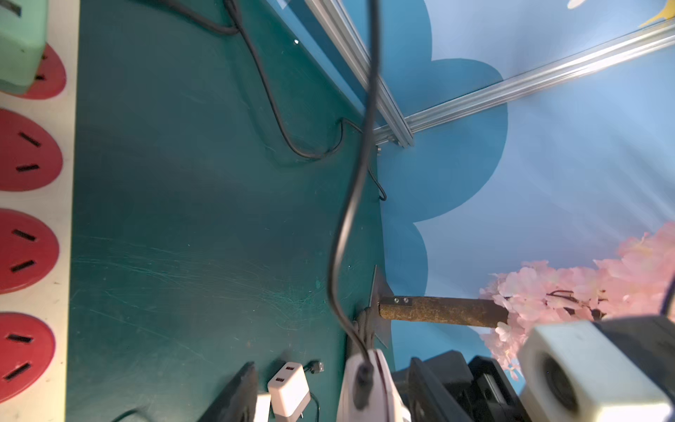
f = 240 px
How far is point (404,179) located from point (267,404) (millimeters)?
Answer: 580 millimetres
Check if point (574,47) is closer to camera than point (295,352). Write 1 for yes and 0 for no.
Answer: 0
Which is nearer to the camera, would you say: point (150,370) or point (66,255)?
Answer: point (66,255)
